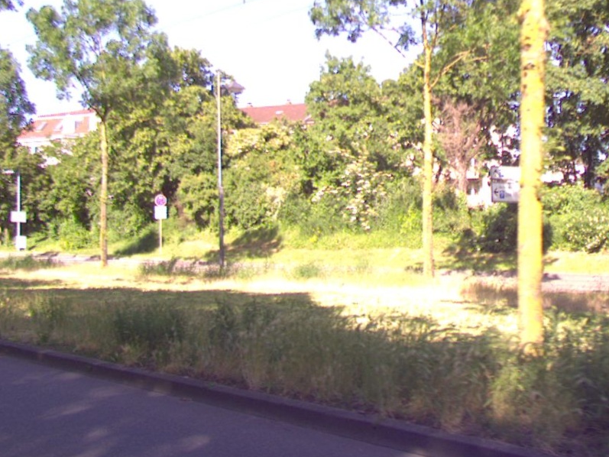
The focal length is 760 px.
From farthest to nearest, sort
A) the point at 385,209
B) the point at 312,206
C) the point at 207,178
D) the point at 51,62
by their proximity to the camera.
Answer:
the point at 207,178 > the point at 312,206 > the point at 385,209 > the point at 51,62

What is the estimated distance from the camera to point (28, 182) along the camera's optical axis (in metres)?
62.6

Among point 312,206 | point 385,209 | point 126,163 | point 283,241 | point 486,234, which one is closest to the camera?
point 486,234

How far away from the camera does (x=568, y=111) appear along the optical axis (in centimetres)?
3117

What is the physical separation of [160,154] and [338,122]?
12.7 metres

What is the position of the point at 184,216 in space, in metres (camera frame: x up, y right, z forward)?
(0.70, -7.20, 47.94)

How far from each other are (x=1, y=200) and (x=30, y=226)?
401 centimetres

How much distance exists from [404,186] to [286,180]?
377 inches

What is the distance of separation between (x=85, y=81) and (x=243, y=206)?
14.6 metres

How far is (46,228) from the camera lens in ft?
210

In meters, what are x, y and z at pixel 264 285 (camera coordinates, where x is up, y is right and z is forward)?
(-1.41, -0.97, 19.74)

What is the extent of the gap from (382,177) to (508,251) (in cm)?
925

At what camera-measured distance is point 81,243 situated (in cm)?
5858

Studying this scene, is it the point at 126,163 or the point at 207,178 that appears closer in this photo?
the point at 207,178

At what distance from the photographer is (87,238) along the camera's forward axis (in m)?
57.8

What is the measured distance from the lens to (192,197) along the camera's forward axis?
44.4m

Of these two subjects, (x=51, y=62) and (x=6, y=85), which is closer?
(x=51, y=62)

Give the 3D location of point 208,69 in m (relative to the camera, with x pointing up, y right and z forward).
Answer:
(10.26, -6.20, 51.50)

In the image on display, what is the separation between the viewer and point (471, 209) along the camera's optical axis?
34.0m

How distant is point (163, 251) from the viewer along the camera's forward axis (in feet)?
152

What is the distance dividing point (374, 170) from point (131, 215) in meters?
22.4

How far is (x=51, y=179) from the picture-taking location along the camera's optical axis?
2488 inches
